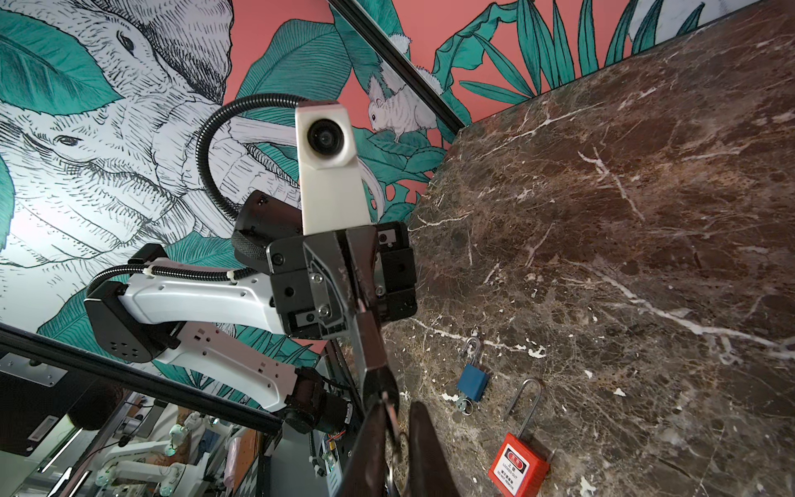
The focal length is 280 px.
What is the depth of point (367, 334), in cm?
10.4
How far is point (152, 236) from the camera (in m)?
0.654
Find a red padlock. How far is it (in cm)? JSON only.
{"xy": [517, 473], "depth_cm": 26.1}
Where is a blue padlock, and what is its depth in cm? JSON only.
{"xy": [473, 380], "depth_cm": 36.1}
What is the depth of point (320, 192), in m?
0.189
